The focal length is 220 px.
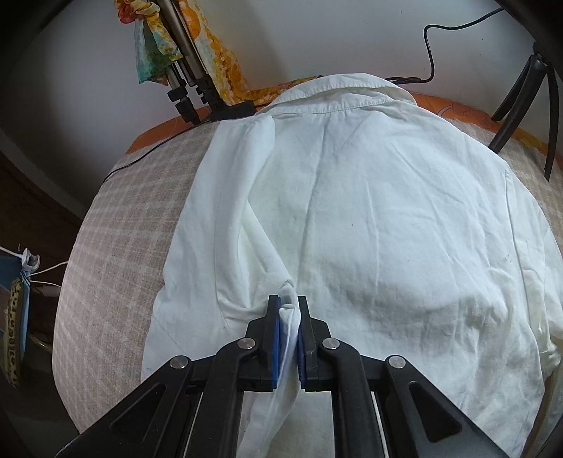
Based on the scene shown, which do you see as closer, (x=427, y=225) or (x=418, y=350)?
(x=418, y=350)

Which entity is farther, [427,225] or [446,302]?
[427,225]

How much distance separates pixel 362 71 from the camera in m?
0.23

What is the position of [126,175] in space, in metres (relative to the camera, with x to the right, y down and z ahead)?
(-0.288, -0.121, 0.315)

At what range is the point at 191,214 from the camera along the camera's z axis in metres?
0.17

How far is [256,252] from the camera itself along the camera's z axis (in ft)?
0.46

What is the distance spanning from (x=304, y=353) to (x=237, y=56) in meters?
0.38

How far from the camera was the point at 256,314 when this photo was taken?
11.8 cm

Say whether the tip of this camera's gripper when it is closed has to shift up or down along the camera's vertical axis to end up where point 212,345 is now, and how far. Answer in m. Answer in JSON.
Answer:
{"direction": "down", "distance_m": 0.030}

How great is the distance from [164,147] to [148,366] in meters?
0.32

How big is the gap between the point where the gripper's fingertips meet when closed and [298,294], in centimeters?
1.0

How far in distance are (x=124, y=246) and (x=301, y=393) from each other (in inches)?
10.03

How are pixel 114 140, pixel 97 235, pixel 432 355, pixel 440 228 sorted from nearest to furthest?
pixel 432 355
pixel 440 228
pixel 97 235
pixel 114 140

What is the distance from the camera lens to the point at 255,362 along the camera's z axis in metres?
0.07

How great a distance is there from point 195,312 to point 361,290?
0.11 metres

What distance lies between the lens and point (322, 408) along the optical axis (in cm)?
9.5

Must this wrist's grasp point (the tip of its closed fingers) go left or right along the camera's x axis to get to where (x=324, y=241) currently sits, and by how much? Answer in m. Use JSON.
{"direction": "right", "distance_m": 0.027}

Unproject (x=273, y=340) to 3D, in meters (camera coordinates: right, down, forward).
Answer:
(-0.003, 0.040, 0.079)

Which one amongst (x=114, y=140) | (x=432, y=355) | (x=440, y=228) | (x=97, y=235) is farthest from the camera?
(x=114, y=140)

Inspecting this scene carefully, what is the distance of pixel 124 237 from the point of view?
0.753 feet

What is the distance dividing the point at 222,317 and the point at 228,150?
0.14 metres

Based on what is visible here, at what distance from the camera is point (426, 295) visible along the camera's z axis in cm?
10.5

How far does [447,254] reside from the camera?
0.11 meters

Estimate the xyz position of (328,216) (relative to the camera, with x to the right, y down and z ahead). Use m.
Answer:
(0.032, -0.016, 0.146)

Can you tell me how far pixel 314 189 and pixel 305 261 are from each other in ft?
0.19

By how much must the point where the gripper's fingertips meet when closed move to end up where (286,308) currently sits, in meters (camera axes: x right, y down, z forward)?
(0.002, 0.000, -0.017)

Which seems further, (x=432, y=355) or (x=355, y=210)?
(x=355, y=210)
